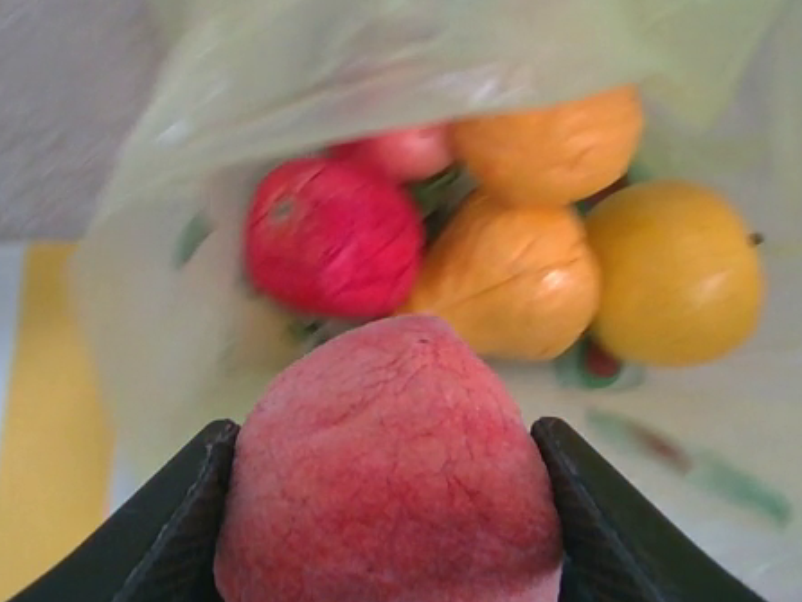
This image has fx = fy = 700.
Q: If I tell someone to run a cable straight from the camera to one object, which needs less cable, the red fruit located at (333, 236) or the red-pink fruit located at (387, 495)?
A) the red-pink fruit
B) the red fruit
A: A
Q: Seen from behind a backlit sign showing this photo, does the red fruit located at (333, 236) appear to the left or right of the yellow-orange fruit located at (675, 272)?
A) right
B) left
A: A
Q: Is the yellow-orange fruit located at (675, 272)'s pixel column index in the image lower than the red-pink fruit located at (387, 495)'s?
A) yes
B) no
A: B
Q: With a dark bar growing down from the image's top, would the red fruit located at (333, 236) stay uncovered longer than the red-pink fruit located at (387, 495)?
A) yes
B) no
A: B
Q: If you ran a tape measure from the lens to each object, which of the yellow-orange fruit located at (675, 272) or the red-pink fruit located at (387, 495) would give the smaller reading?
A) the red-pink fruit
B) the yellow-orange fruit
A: A
